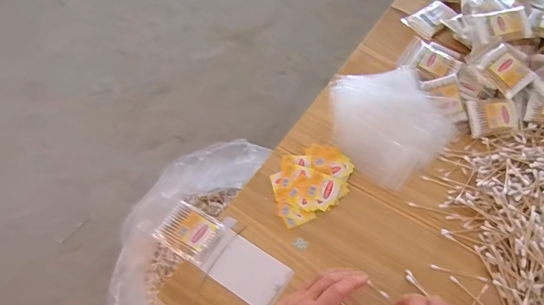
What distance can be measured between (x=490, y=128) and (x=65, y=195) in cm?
112.1

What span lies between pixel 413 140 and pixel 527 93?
20.1cm

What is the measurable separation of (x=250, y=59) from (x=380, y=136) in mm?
867

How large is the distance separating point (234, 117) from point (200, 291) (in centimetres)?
83.3

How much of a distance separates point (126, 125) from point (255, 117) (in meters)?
0.392

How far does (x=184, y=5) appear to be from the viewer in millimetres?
1503

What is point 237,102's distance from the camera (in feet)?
4.056

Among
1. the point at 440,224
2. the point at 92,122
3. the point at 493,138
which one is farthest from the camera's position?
the point at 92,122

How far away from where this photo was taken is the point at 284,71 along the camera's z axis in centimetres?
121.8

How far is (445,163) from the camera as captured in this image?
0.507m

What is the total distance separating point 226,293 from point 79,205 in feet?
2.790

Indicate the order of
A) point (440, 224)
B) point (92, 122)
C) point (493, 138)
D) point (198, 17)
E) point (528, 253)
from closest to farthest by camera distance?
point (528, 253) → point (440, 224) → point (493, 138) → point (92, 122) → point (198, 17)

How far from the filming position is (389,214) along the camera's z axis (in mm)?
482

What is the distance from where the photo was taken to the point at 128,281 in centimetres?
85.4

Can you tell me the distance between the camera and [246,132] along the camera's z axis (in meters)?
1.258

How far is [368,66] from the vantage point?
614mm

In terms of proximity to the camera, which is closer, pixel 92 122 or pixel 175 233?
pixel 175 233

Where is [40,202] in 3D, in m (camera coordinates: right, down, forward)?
(-0.656, 0.150, 1.139)

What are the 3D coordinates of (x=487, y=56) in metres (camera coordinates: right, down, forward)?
(0.328, -0.146, 0.541)

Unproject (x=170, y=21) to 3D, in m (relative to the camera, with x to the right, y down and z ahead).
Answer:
(-0.371, -0.488, 1.497)

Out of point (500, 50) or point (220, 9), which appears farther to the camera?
point (220, 9)

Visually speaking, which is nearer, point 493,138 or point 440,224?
point 440,224

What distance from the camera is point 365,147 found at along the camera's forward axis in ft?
1.699
